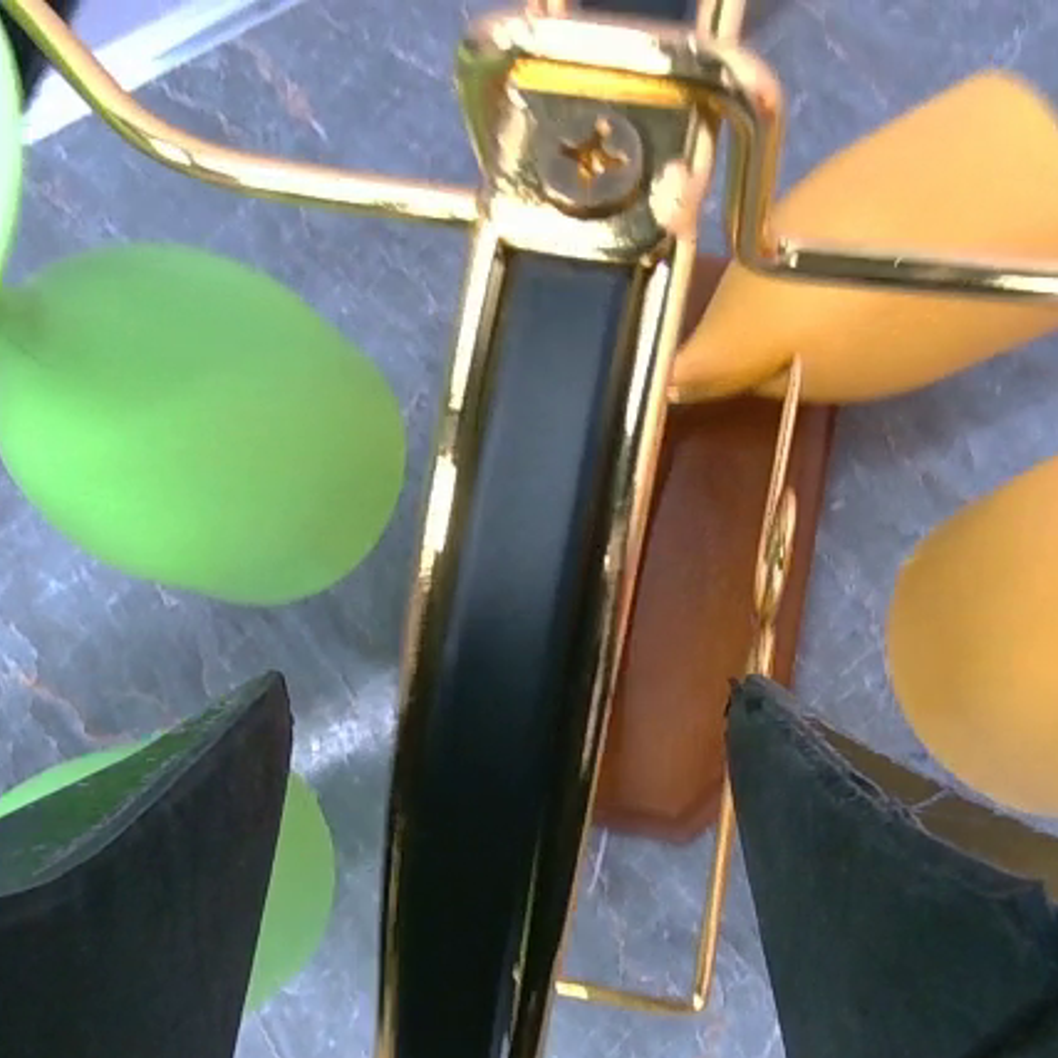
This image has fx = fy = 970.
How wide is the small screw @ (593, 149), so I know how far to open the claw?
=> It measures about 1.1 cm.
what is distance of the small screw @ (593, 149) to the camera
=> It's roughly 10.5 cm from the lens.
